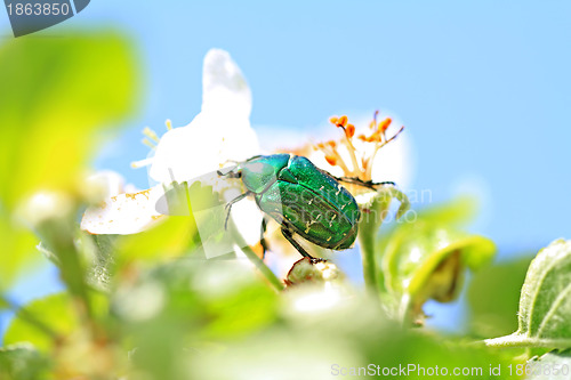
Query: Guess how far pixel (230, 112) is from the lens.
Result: 13.4 cm.
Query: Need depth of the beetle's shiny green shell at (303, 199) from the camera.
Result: 13.2 cm.
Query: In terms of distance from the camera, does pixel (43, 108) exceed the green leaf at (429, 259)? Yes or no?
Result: No.
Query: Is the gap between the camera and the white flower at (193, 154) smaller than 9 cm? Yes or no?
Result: No.
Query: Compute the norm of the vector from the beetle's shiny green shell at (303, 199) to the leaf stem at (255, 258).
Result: 1.6 cm.
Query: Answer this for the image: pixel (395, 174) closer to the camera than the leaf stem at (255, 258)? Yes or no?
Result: No.
